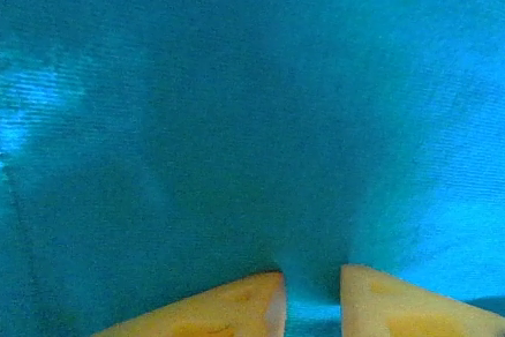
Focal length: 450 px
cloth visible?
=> yes
